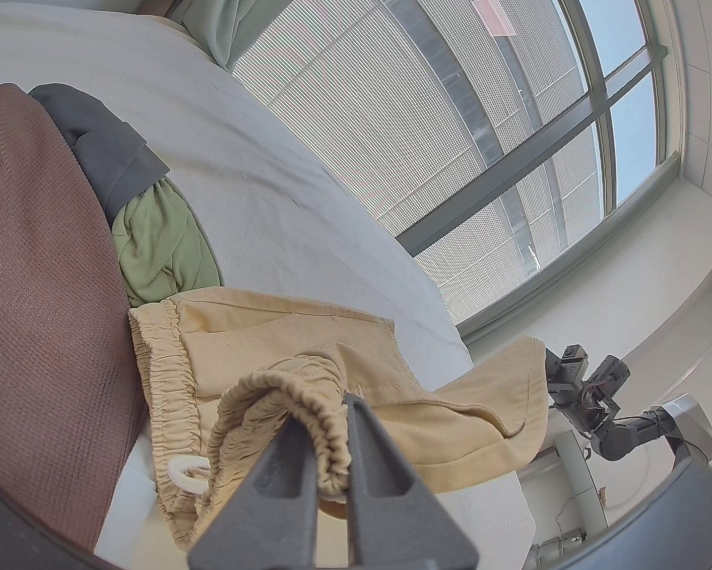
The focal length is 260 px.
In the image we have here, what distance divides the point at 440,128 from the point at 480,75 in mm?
354

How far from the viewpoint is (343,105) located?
0.98 meters

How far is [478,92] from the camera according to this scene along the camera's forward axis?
1052 mm

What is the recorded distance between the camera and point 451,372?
2.674 ft

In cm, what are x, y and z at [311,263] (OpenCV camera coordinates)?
(-7.4, -3.6, 42.6)

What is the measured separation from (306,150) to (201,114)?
589mm

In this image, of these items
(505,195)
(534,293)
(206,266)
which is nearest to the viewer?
(206,266)

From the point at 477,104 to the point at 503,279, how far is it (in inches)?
51.49

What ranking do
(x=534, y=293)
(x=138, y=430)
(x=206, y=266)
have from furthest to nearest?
1. (x=534, y=293)
2. (x=206, y=266)
3. (x=138, y=430)

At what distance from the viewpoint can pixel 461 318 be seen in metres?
2.09

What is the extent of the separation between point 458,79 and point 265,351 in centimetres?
140.8

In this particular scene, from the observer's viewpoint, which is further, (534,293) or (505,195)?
(534,293)

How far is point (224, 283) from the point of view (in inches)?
9.53

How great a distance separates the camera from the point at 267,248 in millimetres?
342

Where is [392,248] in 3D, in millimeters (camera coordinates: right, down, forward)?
(163, -162, 1153)

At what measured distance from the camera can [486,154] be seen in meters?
1.30

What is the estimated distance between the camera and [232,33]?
576 millimetres

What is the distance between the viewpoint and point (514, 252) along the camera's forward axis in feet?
5.79

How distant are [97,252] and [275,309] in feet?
0.59

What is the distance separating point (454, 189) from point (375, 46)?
0.88 metres

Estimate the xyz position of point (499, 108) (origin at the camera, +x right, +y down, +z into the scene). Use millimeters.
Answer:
(793, -915, 1125)

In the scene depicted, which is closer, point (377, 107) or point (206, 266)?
point (206, 266)

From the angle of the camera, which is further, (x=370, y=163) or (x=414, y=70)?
(x=370, y=163)
